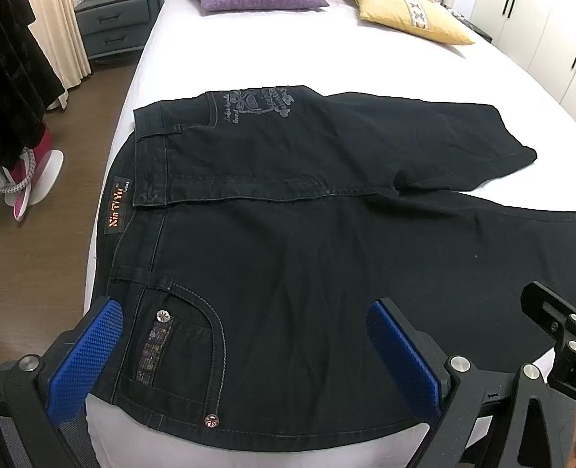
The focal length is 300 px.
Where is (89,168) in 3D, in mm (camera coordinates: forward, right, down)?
(1016, -810, -262)

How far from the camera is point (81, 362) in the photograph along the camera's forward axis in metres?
0.070

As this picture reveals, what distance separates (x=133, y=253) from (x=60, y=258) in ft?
2.730

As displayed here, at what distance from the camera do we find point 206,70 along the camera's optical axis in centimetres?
52.6

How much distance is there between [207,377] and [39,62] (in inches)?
47.09

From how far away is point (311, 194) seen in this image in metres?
0.341

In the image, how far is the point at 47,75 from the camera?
0.732 m

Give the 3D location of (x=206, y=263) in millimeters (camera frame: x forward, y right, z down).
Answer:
(272, -75, 28)

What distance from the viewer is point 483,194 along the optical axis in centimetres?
40.1

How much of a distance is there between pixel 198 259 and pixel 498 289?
35.8 cm

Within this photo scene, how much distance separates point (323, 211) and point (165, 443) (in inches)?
11.00

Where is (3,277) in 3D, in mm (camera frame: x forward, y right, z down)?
(710, -1018, 185)

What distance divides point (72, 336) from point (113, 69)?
2.003 m

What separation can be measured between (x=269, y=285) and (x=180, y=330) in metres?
0.089

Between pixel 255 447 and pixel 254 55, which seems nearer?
pixel 255 447

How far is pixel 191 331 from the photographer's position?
0.755 ft

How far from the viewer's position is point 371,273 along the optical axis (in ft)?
0.967

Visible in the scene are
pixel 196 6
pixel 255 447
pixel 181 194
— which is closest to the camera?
pixel 255 447

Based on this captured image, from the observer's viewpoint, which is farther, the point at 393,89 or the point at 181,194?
the point at 393,89

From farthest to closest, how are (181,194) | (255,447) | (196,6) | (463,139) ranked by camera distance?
(196,6)
(463,139)
(181,194)
(255,447)

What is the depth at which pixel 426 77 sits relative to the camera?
675 millimetres

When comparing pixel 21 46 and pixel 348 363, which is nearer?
pixel 348 363

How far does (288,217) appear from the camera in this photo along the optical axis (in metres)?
0.321
